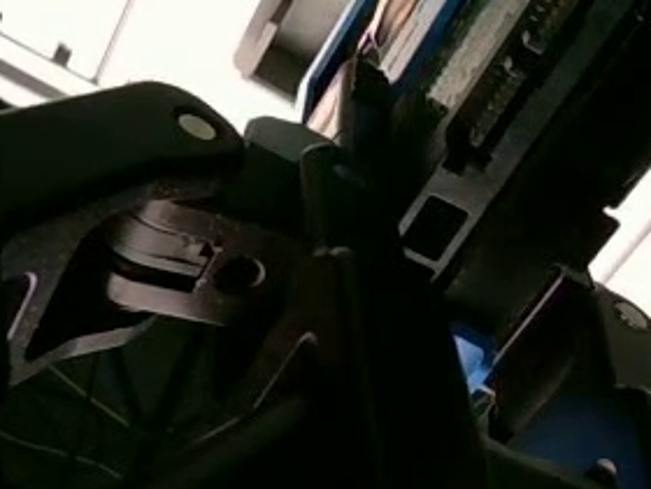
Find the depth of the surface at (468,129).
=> 12.7 cm
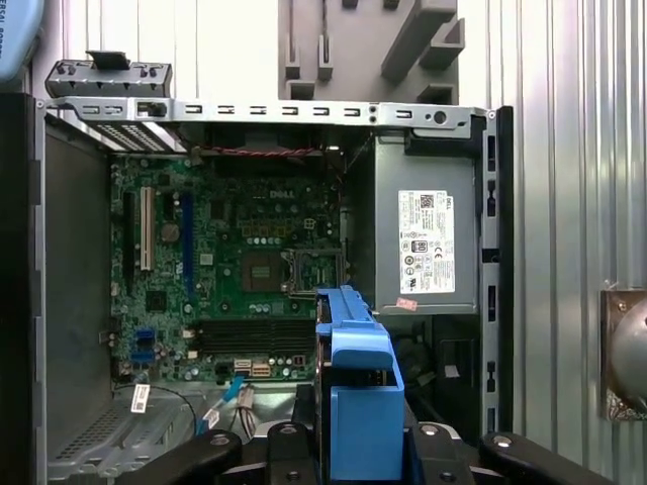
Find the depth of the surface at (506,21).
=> 47.7 cm
